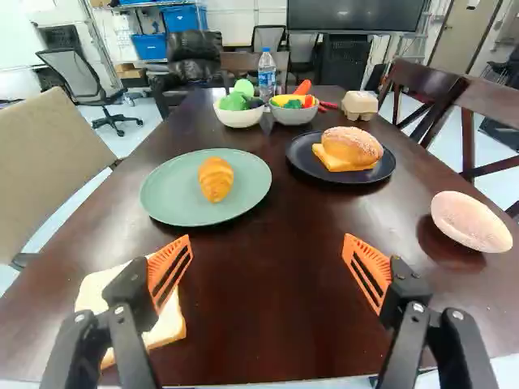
**Question:** If the croissant seen at x=215, y=172 tows the bun seen at x=349, y=143 behind it, which way is the pair heading in the image, left or right?
A: right B: left
**Answer:** B

**Question:** Imagine showing someone this image flipped left-to-right; which object would they see farther left, the bun seen at x=349, y=143 or the croissant seen at x=215, y=172?
A: the croissant B: the bun
**Answer:** B

**Question:** If this photo were printed as a transparency, would the green plate seen at x=173, y=200 appear on the left or right when viewed face-down?
A: left B: right
**Answer:** B

